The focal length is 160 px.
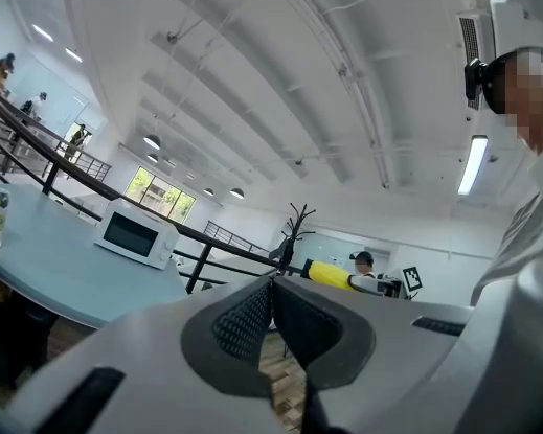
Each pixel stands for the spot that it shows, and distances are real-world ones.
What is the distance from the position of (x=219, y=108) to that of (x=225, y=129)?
90.2cm

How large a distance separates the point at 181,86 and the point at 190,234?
4.255 meters

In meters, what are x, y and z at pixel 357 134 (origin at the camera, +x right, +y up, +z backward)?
(1.690, 1.585, -2.617)

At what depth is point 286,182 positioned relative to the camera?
236.16 inches

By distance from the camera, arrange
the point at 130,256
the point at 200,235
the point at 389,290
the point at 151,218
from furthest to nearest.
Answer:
the point at 200,235, the point at 151,218, the point at 130,256, the point at 389,290

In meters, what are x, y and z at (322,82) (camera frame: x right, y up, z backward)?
(0.823, 2.107, -1.911)

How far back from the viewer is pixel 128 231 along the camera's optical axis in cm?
67.4

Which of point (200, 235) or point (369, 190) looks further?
point (369, 190)

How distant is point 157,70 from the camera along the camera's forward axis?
2495 millimetres

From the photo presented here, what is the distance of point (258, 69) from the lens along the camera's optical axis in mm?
1887

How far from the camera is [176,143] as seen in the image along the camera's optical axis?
18.924ft

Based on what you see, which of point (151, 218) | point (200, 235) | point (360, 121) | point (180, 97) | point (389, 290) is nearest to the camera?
point (389, 290)

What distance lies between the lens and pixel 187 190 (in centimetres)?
663.3

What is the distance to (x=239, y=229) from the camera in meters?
6.403

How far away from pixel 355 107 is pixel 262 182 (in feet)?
16.882

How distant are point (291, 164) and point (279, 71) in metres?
2.887

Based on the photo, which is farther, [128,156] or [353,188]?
[128,156]

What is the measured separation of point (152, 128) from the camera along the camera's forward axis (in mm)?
5027

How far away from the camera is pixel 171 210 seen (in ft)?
21.052

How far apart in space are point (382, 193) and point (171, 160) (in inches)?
316.20

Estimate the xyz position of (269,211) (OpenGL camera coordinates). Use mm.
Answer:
(-79, 196, -6008)

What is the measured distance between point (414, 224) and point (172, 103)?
708.4cm

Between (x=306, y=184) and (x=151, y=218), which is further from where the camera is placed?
(x=306, y=184)
